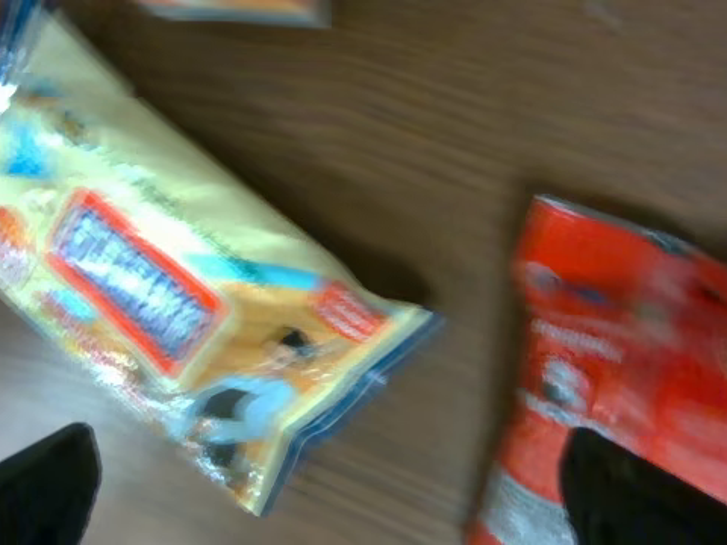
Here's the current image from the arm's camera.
Horizontally, the packet at (x=670, y=365) is offset from the gripper to the right.
The side of the gripper that the snack bag at (x=212, y=315) is on is the left.
Measured along the approach axis, the fingertips are short of the snack bag at (x=212, y=315) by 105 millimetres.
